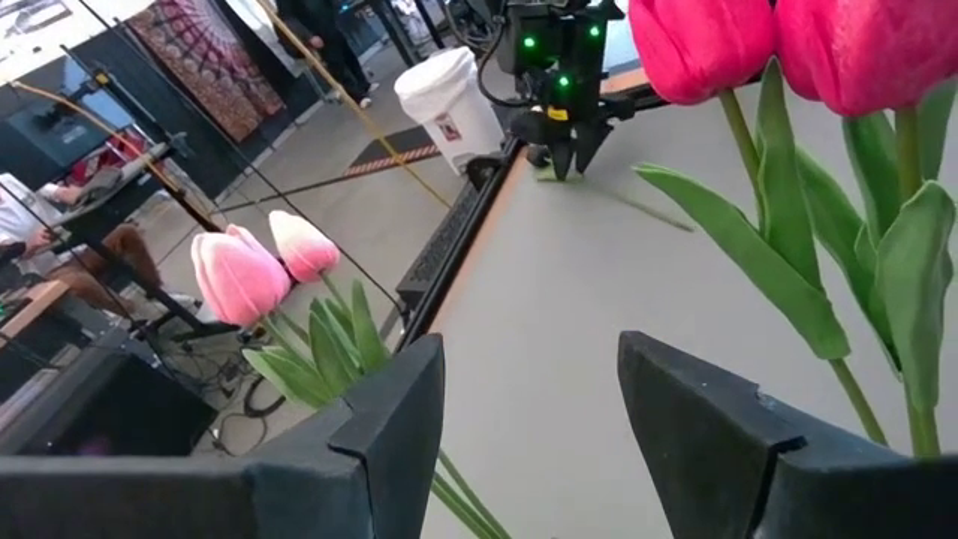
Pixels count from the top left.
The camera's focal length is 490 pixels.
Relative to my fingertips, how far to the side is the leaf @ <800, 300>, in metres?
I'd say 0.103 metres to the right.
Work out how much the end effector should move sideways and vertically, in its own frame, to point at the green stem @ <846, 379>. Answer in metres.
It's 0.127 metres to the right and 0.044 metres down.
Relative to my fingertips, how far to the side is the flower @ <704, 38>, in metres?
I'd say 0.057 metres to the right.
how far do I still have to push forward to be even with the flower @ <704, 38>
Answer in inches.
2.6 inches in the pointing direction.
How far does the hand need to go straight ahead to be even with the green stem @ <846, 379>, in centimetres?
6.1 centimetres forward.
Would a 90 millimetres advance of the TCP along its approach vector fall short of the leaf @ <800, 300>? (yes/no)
no
